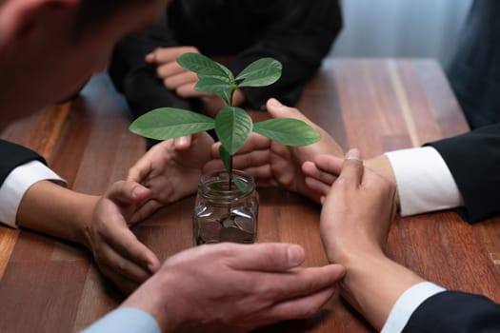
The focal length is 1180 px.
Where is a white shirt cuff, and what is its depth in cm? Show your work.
Pixel: (423, 181)
Edge pixels: (396, 150), (449, 208)
Apparent size = sqrt((449 - 396)^2 + (208 - 150)^2) = 79 px
True size: about 9.7 cm
Depth = focal length * true size / apparent size = 1180 * 9.7 / 79 = 144.9 cm
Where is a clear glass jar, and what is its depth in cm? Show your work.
Pixel: (226, 209)
Edge pixels: (218, 242), (233, 170)
Apparent size = sqrt((233 - 218)^2 + (242 - 170)^2) = 74 px
True size: about 8.2 cm
Depth = focal length * true size / apparent size = 1180 * 8.2 / 74 = 130.8 cm
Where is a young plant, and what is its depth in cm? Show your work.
Pixel: (227, 116)
Edge pixels: (137, 118), (318, 133)
Apparent size = sqrt((318 - 137)^2 + (133 - 118)^2) = 182 px
True size: about 19.5 cm
Depth = focal length * true size / apparent size = 1180 * 19.5 / 182 = 126.4 cm
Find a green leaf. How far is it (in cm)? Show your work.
Pixel: (170, 124)
Edge pixels: (130, 127), (214, 121)
Apparent size = sqrt((214 - 130)^2 + (127 - 121)^2) = 84 px
True size: about 9.1 cm
Depth = focal length * true size / apparent size = 1180 * 9.1 / 84 = 127.8 cm
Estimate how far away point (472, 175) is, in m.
1.469
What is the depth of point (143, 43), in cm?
183.0
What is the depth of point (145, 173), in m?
1.415
